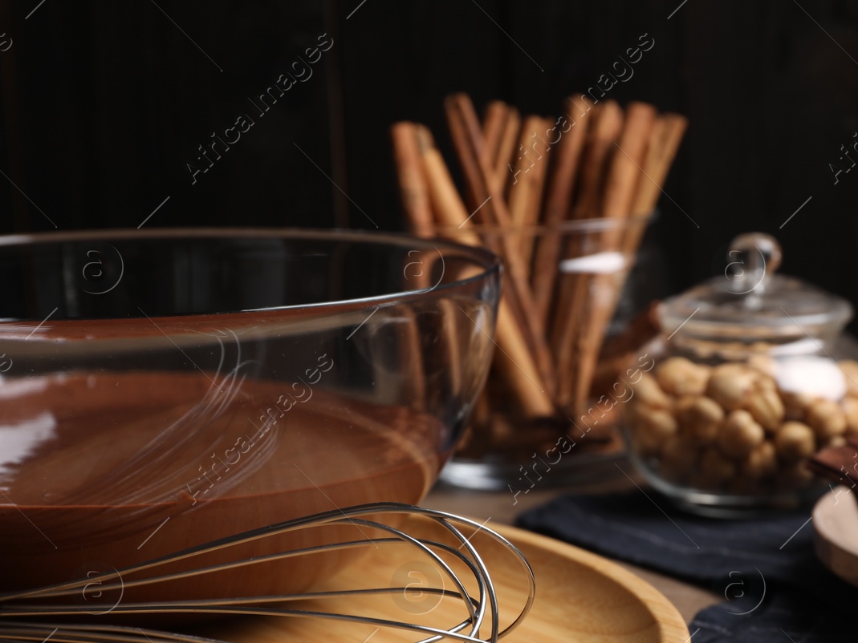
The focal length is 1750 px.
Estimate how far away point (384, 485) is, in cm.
46.6
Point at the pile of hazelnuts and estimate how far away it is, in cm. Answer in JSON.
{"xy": [744, 423], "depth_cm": 57.6}
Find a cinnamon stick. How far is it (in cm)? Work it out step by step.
Pixel: (610, 241)
Edges: (577, 406), (641, 103)
Size in pixels = √((641 - 577)² + (406 - 103)²) = 310 px
Physical size ≈ 11.5 cm
Depth = focal length · physical size / size in pixels = 1750 · 11.5 / 310 = 64.9 cm
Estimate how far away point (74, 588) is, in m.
0.439
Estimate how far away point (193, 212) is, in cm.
85.2
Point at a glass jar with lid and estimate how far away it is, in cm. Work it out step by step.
Pixel: (750, 387)
Edges: (681, 503), (812, 285)
Size in pixels = √((812 - 681)² + (503 - 285)²) = 254 px
Physical size ≈ 8.7 cm
Depth = focal length · physical size / size in pixels = 1750 · 8.7 / 254 = 59.9 cm
